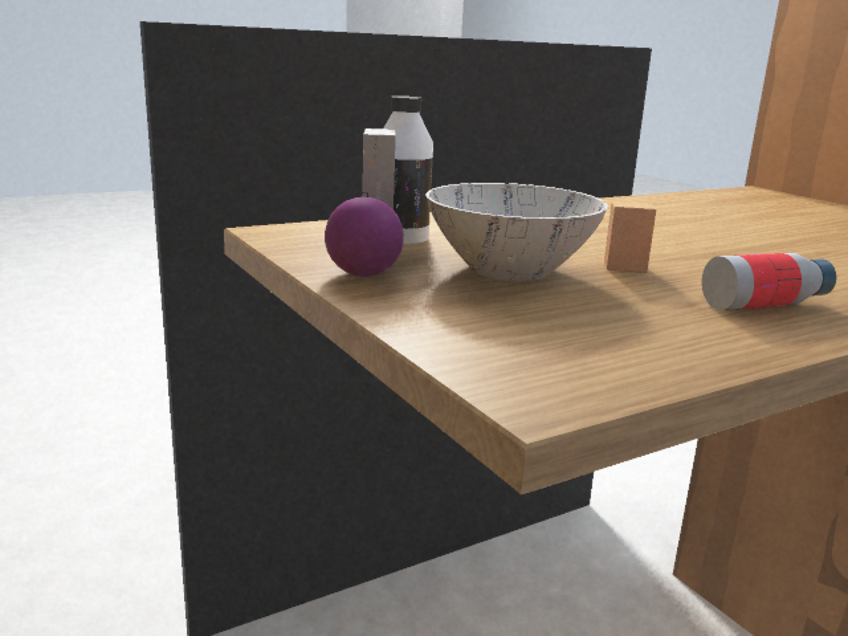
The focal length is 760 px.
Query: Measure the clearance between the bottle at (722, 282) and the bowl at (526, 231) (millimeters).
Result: 91 millimeters
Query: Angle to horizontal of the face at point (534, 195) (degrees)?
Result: 70 degrees
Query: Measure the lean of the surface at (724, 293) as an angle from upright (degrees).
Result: 0 degrees
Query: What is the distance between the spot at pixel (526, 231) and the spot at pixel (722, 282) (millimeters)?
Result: 159 millimeters
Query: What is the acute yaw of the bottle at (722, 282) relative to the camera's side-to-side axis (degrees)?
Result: 18 degrees
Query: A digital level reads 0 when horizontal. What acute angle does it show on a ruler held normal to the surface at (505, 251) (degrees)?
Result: 36 degrees
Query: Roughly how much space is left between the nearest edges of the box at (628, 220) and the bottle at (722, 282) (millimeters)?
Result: 80 millimeters
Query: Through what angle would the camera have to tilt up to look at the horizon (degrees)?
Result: 20 degrees
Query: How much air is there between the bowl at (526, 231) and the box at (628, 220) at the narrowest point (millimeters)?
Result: 14 millimeters
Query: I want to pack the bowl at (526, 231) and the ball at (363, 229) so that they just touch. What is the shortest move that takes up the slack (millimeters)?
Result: 29 millimeters
